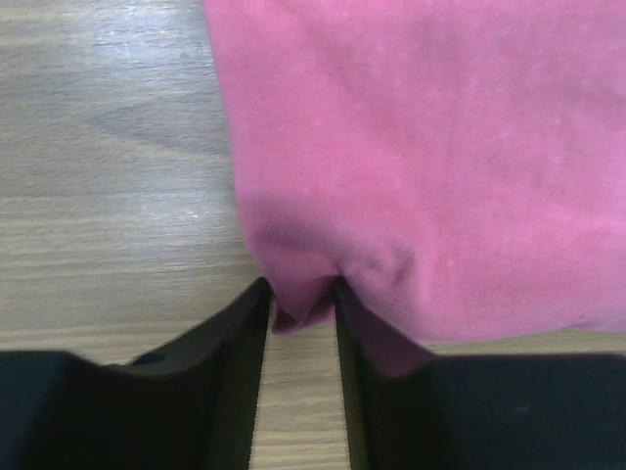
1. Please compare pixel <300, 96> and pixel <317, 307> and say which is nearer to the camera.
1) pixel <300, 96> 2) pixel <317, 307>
1)
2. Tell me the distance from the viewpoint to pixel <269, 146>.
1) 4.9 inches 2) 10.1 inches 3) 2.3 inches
1)
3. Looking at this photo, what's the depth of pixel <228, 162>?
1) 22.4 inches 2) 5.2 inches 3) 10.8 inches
2)
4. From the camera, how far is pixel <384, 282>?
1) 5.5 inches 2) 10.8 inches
1)
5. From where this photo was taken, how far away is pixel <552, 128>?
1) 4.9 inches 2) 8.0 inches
1)
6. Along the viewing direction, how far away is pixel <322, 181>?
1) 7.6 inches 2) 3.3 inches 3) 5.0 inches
3)
